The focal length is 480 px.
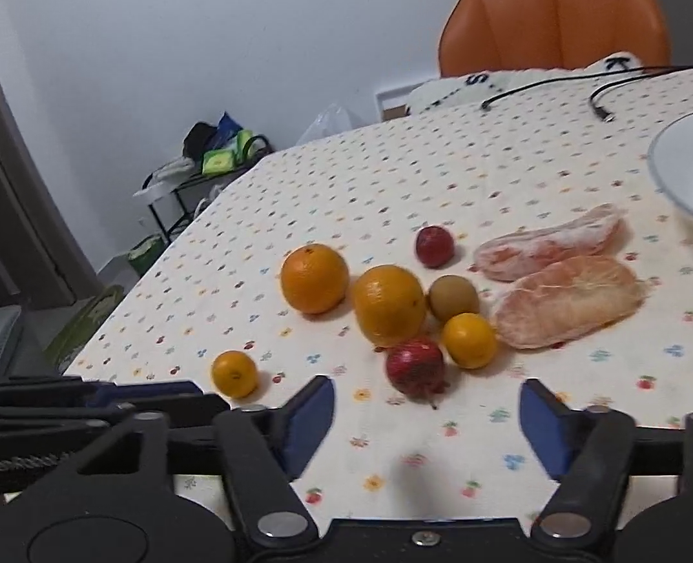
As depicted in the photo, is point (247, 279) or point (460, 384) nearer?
point (460, 384)

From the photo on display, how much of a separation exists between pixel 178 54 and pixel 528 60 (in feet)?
5.270

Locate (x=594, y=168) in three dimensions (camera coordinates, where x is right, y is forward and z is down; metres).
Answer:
(0.178, 0.311, -0.083)

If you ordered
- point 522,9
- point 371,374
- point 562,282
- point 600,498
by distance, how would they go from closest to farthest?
point 600,498 < point 562,282 < point 371,374 < point 522,9

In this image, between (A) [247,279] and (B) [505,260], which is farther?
(A) [247,279]

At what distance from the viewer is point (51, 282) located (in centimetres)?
263.6

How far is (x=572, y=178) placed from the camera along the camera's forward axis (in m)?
0.309

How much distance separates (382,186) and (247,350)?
20.1 cm

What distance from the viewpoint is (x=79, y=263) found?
8.299 feet

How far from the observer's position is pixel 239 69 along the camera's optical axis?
1.852 m

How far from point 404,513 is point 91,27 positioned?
2.512 metres

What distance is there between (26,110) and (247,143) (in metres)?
1.538

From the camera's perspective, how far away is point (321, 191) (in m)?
0.459

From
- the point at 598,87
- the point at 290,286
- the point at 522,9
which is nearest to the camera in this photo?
the point at 290,286

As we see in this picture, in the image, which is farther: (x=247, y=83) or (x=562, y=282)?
(x=247, y=83)

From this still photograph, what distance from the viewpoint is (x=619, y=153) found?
1.036 ft

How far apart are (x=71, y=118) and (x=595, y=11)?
251.1 centimetres

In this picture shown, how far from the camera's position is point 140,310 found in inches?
15.58

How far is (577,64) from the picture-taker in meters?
0.798

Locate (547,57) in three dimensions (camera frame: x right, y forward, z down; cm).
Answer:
(39.1, 83.6, -45.5)

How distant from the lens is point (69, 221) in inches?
98.77

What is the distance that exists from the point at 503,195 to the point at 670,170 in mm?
126

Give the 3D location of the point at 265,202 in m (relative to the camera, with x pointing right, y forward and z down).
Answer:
(-0.086, 0.494, -0.081)
